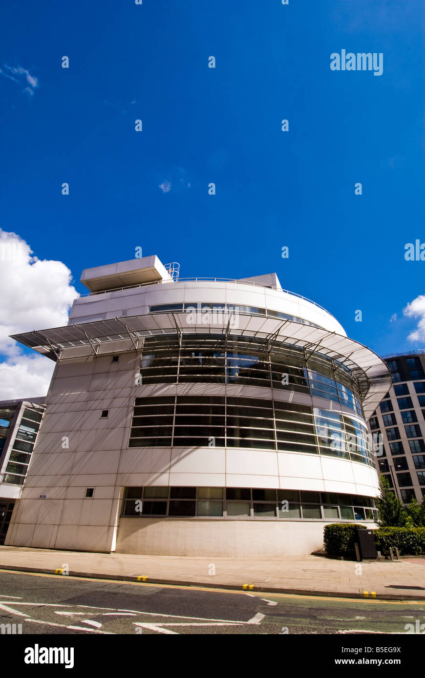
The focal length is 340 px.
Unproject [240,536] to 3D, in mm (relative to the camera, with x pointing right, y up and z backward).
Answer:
(1433, -10259, -17578)

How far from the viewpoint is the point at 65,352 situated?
974 inches

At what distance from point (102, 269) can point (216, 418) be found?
16.8 metres

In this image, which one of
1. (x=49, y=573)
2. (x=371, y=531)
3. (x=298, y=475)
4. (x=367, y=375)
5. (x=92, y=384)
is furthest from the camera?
(x=367, y=375)

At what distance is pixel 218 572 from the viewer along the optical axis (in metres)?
12.0

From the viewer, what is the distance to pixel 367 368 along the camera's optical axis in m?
25.9

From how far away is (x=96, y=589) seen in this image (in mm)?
8930

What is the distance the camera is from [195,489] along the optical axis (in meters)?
18.6

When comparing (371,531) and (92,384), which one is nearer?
(371,531)

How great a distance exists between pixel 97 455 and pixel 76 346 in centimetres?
816

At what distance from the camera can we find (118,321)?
22.3 metres

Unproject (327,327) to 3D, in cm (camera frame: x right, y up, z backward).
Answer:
(942, 94, -2773)

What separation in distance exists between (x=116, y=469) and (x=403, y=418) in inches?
2726

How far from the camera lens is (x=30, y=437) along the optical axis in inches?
868

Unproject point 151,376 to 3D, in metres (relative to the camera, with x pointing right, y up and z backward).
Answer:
(-3.95, -2.41, -21.83)

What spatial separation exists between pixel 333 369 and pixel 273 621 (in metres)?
20.3

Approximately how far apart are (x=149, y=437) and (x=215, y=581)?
34.7 feet

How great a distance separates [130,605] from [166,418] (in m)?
13.0

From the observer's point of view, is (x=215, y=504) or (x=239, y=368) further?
(x=239, y=368)

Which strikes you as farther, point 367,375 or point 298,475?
point 367,375

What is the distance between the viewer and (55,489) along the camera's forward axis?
800 inches

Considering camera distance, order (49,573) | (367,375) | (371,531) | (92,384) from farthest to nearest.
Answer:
(367,375), (92,384), (371,531), (49,573)

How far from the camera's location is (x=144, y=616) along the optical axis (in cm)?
648
